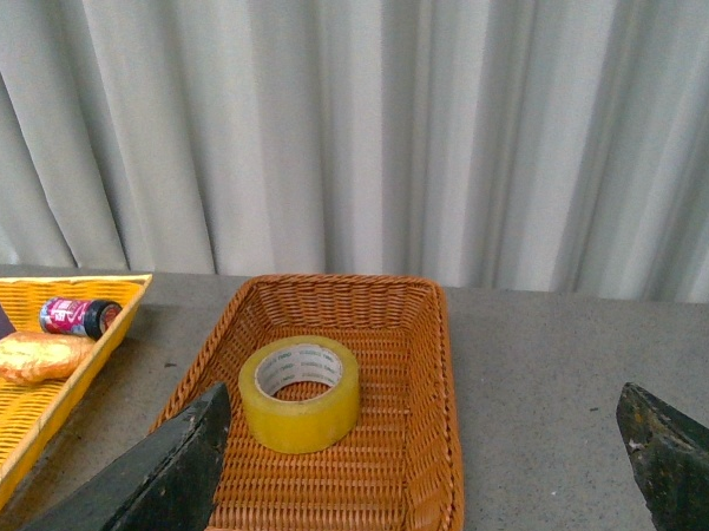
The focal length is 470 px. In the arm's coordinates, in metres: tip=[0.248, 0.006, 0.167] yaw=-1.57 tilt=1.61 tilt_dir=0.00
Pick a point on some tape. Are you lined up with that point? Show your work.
Tape: pixel (293, 427)
Where the gripper would land, going straight down: below the picture
Error right in the picture: about -0.086 m
Error up in the picture: about 0.222 m
Picture right, in the arm's axes = (cos(yaw), sin(yaw)) = (cos(-1.57), sin(-1.57)) = (0.001, -1.000)
Picture up, in the arm's axes = (-sin(yaw), cos(yaw)) = (1.000, 0.001)
Move = error right * picture right + error up * picture up = -0.086 * (0.001, -1.000) + 0.222 * (1.000, 0.001) = (0.222, 0.086) m
New position = tip + move = (0.248, 0.006) + (0.222, 0.086) = (0.470, 0.092) m
Distance to move = sqrt(0.222^2 + 0.086^2) = 0.238 m
Lined up (within 0.02 m)? 0.238 >= 0.02, so no
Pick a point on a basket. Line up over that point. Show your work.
Basket: pixel (376, 498)
Where the gripper would land, going straight down: below the picture
Error right in the picture: about -0.015 m
Error up in the picture: about 0.182 m
Picture right, in the arm's axes = (cos(yaw), sin(yaw)) = (cos(-1.57), sin(-1.57)) = (0.001, -1.000)
Picture up, in the arm's axes = (-sin(yaw), cos(yaw)) = (1.000, 0.001)
Move = error right * picture right + error up * picture up = -0.015 * (0.001, -1.000) + 0.182 * (1.000, 0.001) = (0.182, 0.015) m
New position = tip + move = (0.248, 0.006) + (0.182, 0.015) = (0.430, 0.021) m
Distance to move = sqrt(0.182^2 + 0.015^2) = 0.183 m
Lined up before the move (within 0.02 m)? 0.183 >= 0.02, so no
